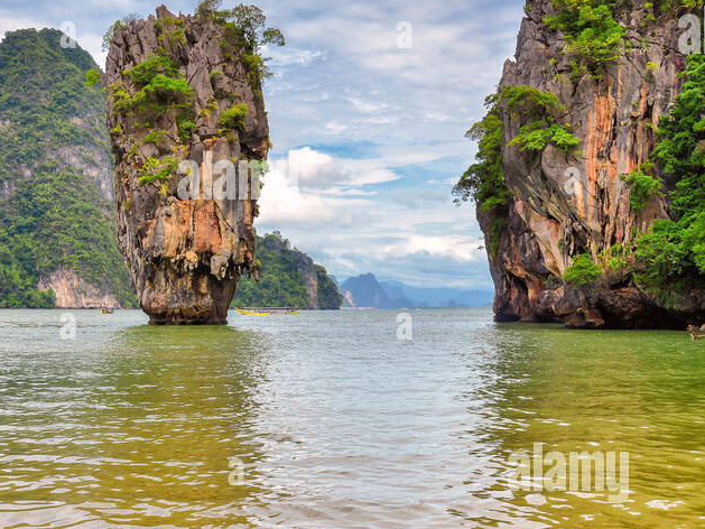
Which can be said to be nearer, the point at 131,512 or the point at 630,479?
the point at 131,512

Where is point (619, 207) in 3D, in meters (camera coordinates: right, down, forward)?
(14.99, -3.37, 45.18)

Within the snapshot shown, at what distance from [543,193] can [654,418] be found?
36999 millimetres

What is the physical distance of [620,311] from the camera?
4628 centimetres

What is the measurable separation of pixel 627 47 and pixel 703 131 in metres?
8.00

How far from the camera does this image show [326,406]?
46.5ft

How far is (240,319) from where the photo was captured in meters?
75.6

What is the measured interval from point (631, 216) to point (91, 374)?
34.7 meters

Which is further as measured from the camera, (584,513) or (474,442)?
(474,442)

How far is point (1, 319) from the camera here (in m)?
68.7

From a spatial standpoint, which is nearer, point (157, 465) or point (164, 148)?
point (157, 465)

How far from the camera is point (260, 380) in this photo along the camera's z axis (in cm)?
1856

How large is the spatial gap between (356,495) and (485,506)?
48.4 inches

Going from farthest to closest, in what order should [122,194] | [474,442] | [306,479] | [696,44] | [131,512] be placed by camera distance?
[122,194] → [696,44] → [474,442] → [306,479] → [131,512]

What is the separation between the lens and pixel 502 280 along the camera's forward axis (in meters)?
66.8

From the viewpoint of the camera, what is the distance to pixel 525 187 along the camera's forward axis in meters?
49.9

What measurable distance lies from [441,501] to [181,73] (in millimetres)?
49784

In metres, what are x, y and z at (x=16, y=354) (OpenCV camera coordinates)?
(-12.65, 3.41, 26.13)

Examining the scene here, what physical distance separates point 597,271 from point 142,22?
117 feet

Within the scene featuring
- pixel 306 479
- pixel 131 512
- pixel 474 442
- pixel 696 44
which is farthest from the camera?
pixel 696 44

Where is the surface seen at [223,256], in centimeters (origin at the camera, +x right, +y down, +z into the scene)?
(-916, -62, 5058)

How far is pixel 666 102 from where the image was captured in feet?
147

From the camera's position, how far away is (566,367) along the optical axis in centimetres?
2244
